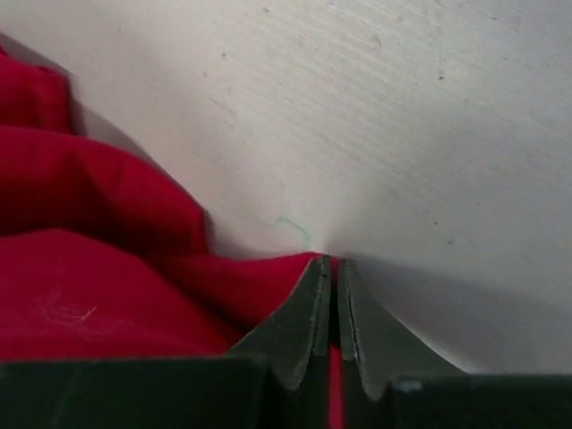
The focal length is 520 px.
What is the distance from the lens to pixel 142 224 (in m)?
0.184

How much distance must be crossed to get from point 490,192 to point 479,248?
0.049ft

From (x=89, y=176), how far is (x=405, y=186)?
11.0 centimetres

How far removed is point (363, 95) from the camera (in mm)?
125

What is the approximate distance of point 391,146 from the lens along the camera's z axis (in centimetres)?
12.5

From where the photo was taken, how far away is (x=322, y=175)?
0.142 m

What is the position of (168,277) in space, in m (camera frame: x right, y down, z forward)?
(-0.039, 0.021, 0.179)

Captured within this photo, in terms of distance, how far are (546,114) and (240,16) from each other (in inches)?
3.19

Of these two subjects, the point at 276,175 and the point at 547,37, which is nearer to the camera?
the point at 547,37

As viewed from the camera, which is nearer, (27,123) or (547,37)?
(547,37)

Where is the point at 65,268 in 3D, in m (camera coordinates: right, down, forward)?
(-0.067, 0.016, 0.166)

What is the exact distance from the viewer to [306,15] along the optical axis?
0.410 feet

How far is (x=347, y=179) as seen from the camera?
13.7 cm

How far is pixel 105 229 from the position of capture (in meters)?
0.188

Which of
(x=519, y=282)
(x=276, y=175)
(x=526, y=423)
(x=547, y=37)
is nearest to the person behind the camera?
(x=526, y=423)

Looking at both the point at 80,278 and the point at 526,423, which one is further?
the point at 80,278

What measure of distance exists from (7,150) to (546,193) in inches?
6.50

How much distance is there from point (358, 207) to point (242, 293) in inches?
2.00

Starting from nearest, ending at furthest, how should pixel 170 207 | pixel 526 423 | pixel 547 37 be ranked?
pixel 526 423, pixel 547 37, pixel 170 207

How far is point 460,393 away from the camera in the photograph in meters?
0.032

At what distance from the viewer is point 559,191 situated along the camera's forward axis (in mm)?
104

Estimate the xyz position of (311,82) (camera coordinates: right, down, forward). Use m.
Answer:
(0.007, -0.034, 0.132)

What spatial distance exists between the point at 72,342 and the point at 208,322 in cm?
3.8
